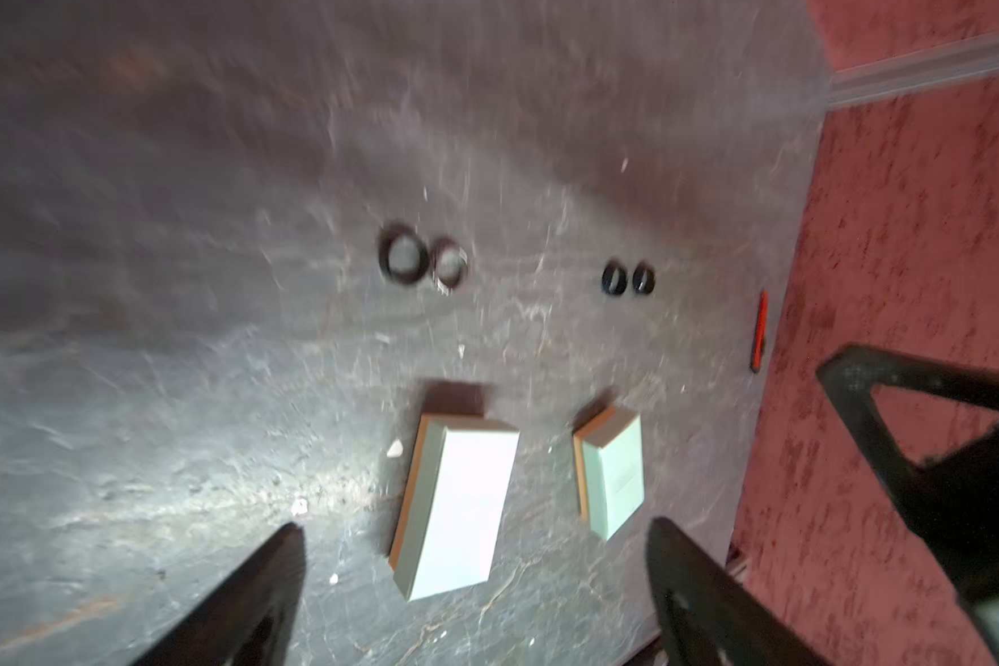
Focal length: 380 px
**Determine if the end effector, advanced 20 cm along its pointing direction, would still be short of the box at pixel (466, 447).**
no

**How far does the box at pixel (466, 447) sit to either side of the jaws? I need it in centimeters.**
left by 0.4 cm

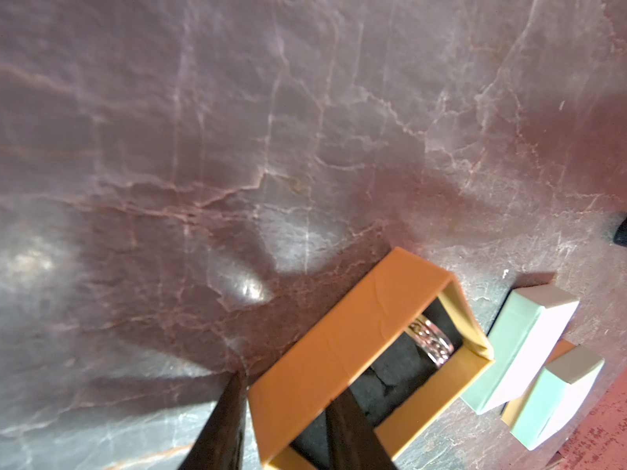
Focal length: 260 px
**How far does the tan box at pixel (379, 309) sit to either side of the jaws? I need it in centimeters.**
right by 3.0 cm

